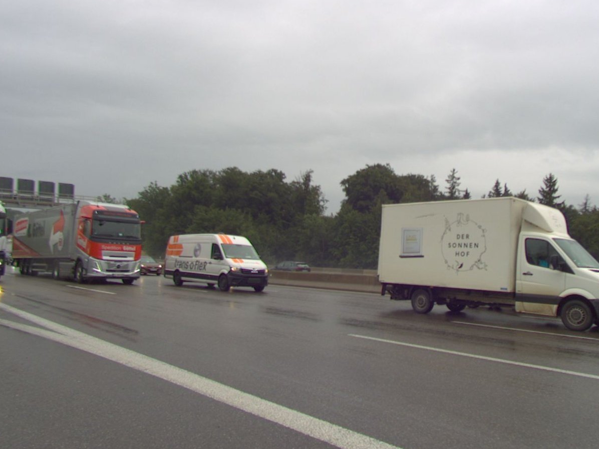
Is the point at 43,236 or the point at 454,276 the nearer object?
the point at 454,276

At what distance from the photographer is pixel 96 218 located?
24.6 meters

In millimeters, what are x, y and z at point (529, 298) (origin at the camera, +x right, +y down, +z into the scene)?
(5476, 1706, 11362)

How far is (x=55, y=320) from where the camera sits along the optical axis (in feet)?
36.3

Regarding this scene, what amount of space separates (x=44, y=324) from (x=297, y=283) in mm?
19312

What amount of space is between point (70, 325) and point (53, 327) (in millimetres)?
289

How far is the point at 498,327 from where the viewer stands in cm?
1083

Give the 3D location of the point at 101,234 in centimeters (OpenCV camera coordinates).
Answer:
(-998, 52, 2663)

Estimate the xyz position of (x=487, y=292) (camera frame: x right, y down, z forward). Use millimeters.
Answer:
(5000, 1762, 12829)

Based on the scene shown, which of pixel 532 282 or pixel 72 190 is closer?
pixel 532 282

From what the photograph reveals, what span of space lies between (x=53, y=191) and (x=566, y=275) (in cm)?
5784

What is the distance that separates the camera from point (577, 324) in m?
10.5

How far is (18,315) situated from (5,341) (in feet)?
13.1

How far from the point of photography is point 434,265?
1345cm

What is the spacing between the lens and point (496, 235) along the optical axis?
12071mm

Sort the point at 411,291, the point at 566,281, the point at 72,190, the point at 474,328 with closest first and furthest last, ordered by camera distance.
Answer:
the point at 566,281 → the point at 474,328 → the point at 411,291 → the point at 72,190

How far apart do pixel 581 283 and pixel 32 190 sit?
5805cm

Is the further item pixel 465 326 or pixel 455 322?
pixel 465 326

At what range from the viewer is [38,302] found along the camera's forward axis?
1537cm

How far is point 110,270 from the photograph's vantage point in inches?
963

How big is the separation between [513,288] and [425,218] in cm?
315

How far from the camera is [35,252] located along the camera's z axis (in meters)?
31.2

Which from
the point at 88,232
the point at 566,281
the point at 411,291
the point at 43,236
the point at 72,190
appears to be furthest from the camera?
the point at 72,190
